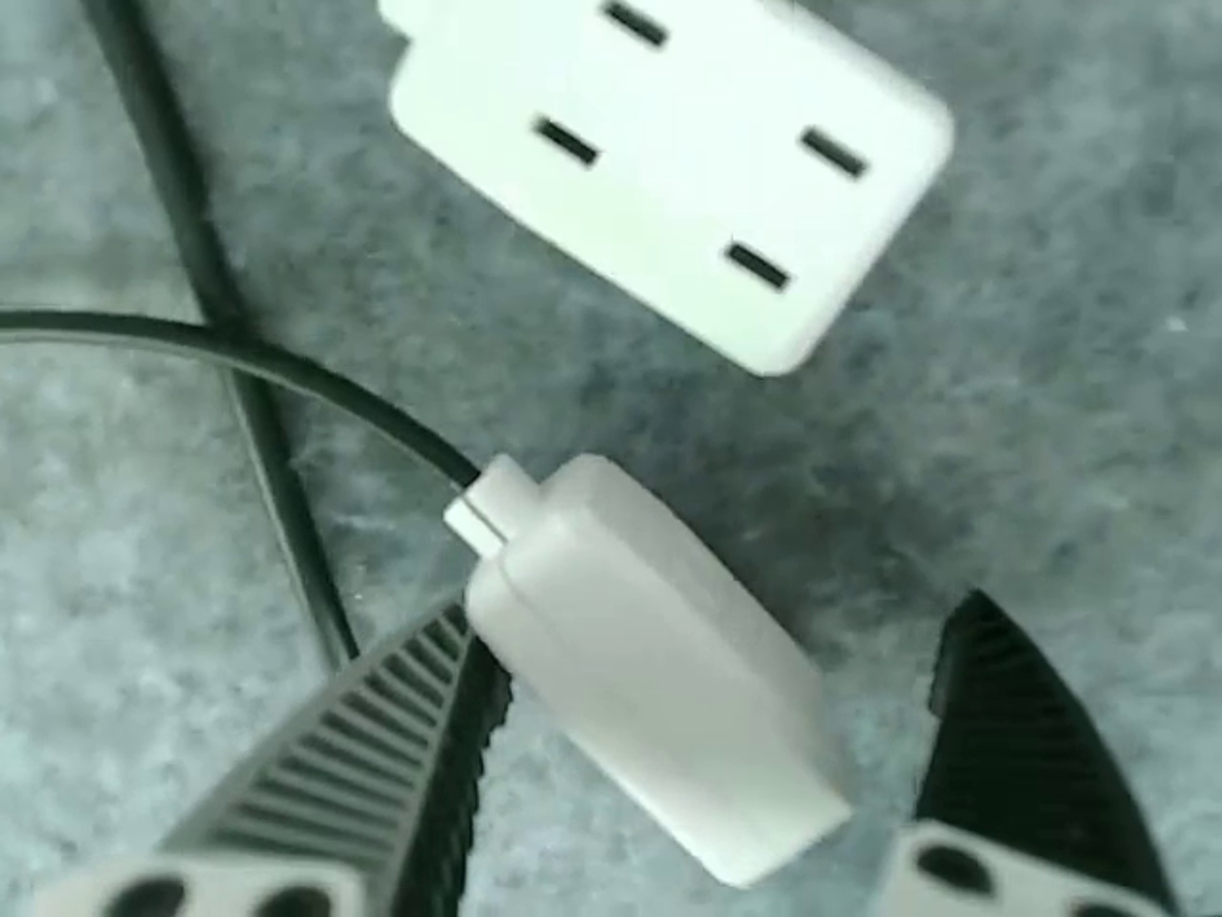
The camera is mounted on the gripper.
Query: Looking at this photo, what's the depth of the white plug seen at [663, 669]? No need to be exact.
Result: 9 centimeters
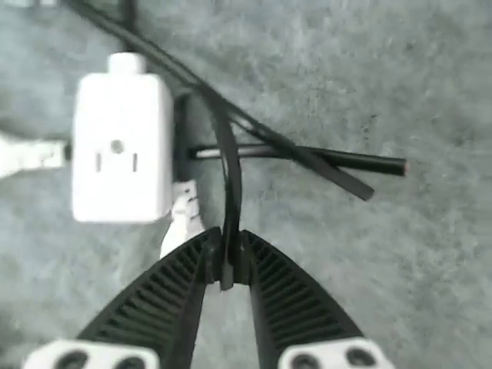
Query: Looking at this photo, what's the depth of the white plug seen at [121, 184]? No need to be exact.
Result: 12 centimeters
